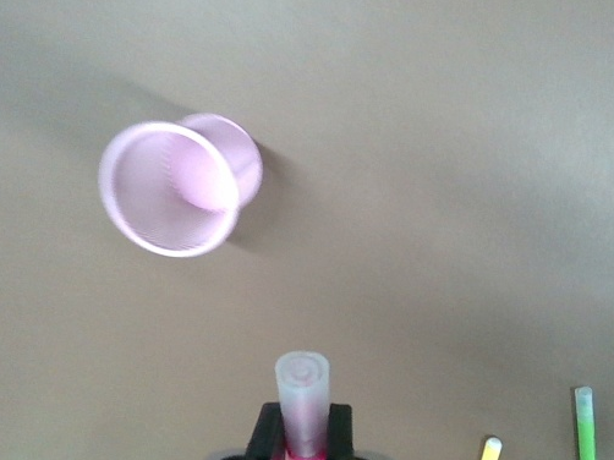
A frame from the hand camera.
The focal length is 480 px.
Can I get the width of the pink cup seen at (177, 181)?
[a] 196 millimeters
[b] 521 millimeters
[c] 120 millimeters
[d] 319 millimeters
c
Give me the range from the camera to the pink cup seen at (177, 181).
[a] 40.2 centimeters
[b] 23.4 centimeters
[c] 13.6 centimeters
a
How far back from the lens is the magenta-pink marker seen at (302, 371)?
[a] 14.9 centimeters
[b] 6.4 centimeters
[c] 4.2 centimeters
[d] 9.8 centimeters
a
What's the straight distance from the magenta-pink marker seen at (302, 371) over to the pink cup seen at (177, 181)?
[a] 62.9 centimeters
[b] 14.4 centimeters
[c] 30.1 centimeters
c
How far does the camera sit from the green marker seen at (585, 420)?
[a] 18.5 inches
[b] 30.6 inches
a
